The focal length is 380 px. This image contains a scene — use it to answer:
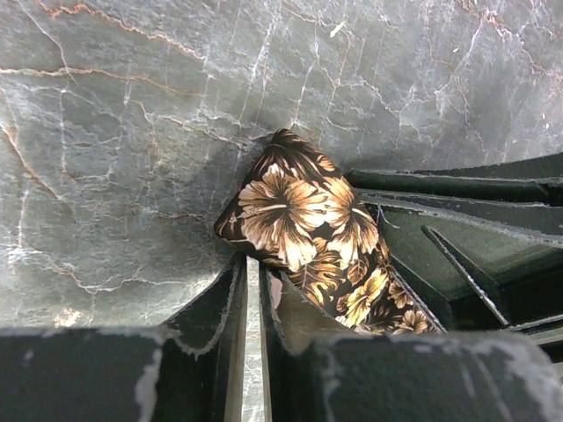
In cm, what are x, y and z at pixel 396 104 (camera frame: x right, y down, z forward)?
(4.9, -4.6, 16.8)

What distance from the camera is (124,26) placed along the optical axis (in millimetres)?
100

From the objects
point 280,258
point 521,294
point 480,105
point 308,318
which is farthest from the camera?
point 480,105

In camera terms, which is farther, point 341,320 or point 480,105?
point 480,105

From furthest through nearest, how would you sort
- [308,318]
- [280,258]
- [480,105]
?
[480,105], [280,258], [308,318]

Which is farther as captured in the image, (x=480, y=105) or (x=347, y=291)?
(x=480, y=105)

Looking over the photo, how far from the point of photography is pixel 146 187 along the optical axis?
0.120 metres

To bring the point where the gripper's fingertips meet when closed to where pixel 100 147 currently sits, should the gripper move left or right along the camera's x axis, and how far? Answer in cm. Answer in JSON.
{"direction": "left", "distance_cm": 4.1}

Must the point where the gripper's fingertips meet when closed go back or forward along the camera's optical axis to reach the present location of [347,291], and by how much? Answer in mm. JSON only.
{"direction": "back", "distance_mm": 20}

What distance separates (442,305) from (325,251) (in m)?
0.074

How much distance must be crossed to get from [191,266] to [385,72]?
110 mm

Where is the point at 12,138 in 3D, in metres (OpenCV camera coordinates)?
(-0.071, -0.019, 0.095)

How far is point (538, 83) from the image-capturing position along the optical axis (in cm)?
22.6

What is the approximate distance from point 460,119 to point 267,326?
165 millimetres

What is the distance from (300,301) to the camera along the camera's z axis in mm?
94

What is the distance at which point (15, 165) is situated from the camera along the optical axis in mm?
97

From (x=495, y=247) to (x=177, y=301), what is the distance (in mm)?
119

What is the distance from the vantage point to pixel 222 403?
5.8 cm

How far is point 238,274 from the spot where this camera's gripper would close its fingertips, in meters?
0.034

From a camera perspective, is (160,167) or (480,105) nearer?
(160,167)

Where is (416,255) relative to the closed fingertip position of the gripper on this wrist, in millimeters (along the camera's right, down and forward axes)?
(65, -1, 6)

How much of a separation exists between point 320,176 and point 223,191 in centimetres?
3.7

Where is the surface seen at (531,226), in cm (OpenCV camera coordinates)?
(8.1, 0.5, 12.8)

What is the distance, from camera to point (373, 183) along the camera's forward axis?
0.157 m

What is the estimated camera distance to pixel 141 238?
125 mm

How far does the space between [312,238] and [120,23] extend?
0.081 m

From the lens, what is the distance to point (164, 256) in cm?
13.2
